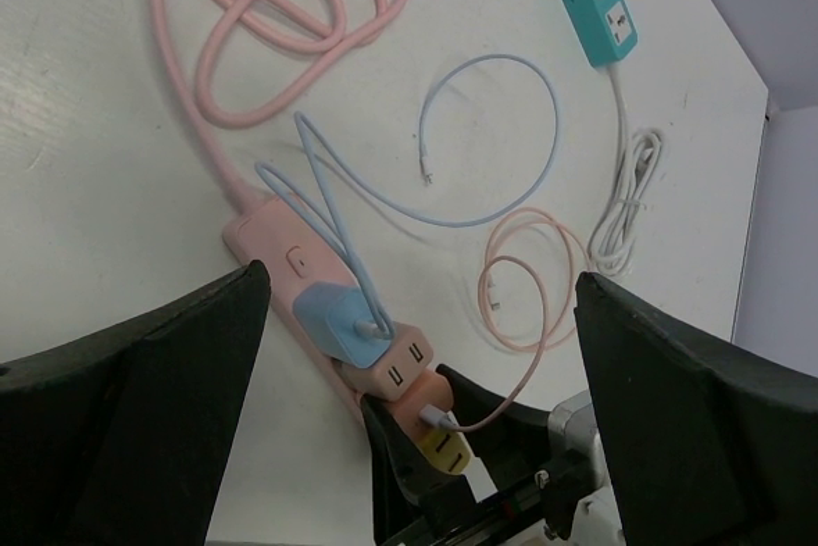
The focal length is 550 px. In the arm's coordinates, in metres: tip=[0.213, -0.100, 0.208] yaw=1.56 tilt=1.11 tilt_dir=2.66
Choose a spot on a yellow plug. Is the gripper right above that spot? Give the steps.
Yellow plug: pixel (446, 449)
Where the gripper would land: (188, 257)
Error right in the image ≈ 0.125 m
Error up in the image ≈ -0.113 m
Image right, in the arm's axes = (cos(yaw), sin(yaw)) = (cos(1.56), sin(1.56)) = (0.011, 1.000)
Image up, in the arm's axes = (-sin(yaw), cos(yaw)) = (-1.000, 0.011)
Move = error right * image right + error up * image up = 0.125 * (0.011, 1.000) + (-0.113) * (-1.000, 0.011) = (0.114, 0.124) m
New position = tip + move = (0.213, -0.100) + (0.114, 0.124) = (0.327, 0.024) m
Distance to move = sqrt(0.114^2 + 0.124^2) = 0.168 m
Lined up (within 0.02 m)? 0.168 >= 0.02, so no
